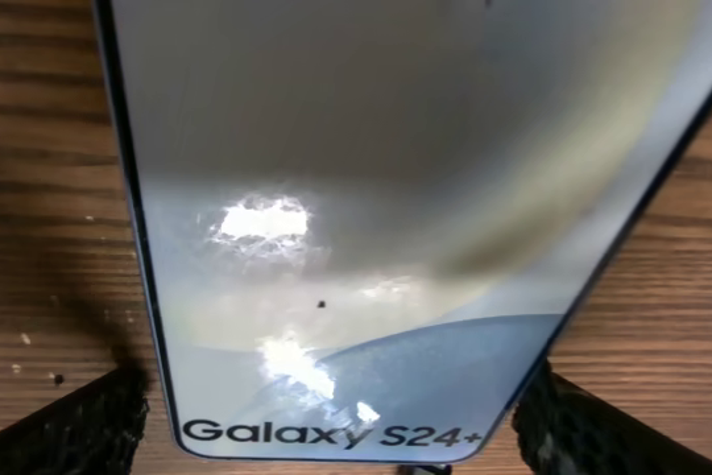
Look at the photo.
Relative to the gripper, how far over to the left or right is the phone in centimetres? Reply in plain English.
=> 0.9 cm right or so.
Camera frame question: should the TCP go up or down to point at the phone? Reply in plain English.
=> The gripper should go up.
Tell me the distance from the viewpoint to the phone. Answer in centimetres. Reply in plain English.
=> About 5.6 cm from the camera.
